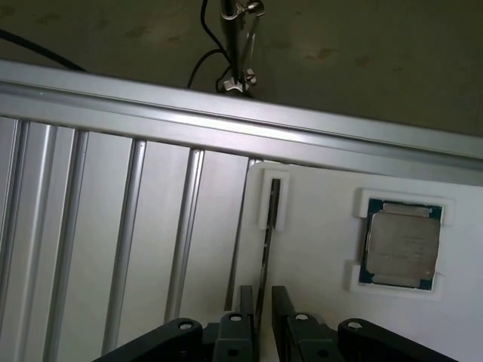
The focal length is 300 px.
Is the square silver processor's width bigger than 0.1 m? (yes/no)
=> no
